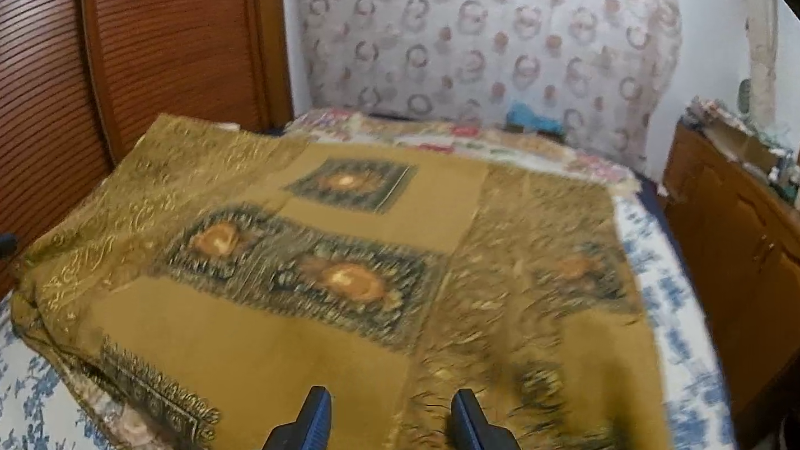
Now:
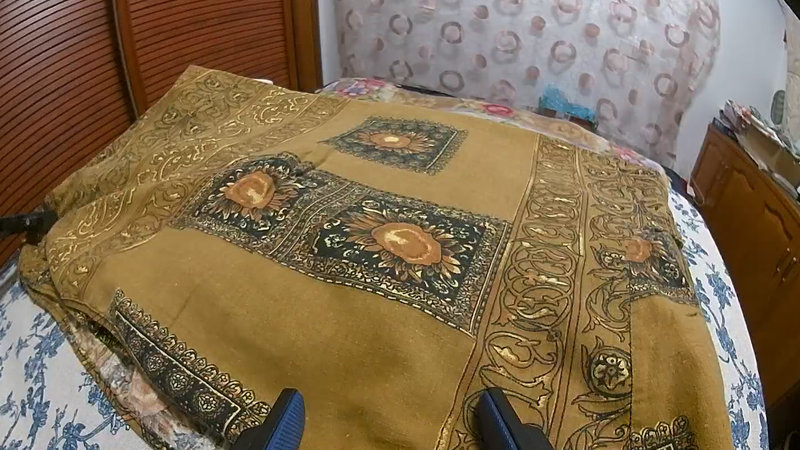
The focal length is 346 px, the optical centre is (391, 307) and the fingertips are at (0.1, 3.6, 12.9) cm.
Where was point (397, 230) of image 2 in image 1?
[345, 271]
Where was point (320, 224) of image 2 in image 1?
[276, 265]
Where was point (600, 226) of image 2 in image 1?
[539, 248]
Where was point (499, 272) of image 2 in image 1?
[436, 302]
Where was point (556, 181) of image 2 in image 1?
[499, 208]
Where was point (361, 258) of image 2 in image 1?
[310, 293]
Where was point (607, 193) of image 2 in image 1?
[551, 214]
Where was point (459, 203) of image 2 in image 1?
[405, 239]
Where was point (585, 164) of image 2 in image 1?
[532, 187]
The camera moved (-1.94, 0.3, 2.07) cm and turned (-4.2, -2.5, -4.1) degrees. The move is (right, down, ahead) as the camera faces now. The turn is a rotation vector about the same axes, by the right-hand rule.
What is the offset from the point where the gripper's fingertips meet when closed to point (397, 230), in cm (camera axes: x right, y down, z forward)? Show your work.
Same point in image 1: (345, 271)
Lens distortion: small
With the camera's turn undone = (345, 271) rotated by (4.2, 2.5, 4.1) degrees = (363, 243)
Parallax in x = 363 - 397 = -34 px
Pixels from centre = 363 - 391 = -28 px
Depth = (focal length · move right - pixels from centre · move ahead) / parallax = (346 · (-1.94) - (-28) · 2.07) / (-34) = (-671.24 - (-57.96)) / (-34) = -613.28 / (-34) = 18.0 cm
Right of the camera = (x - centre x) · depth / focal length = (397 - 391) · 18.0 / 346 = 0.3 cm
Down from the camera = (y - centre y) · depth / focal length = (230 - 307) · 18.0 / 346 = -4.0 cm
Offset = (right, down, depth) - fingertips = (0.3, -4.0, 18.0) - (0.1, 3.6, 12.9) = (0.2, -7.6, 5.1) cm
Between the fingers? no
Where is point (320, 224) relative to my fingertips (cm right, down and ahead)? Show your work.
Same point in image 1: (276, 265)
Lens distortion: too large to triangulate
Estimated depth ≈ 17.6 cm
Right of the camera ≈ -3.7 cm
Down from the camera ≈ -4.4 cm
Offset = (right, down, depth) - fingertips = (-3.7, -4.4, 17.6) - (0.1, 3.6, 12.9) = (-3.8, -8.0, 4.7) cm
Between the fingers? no
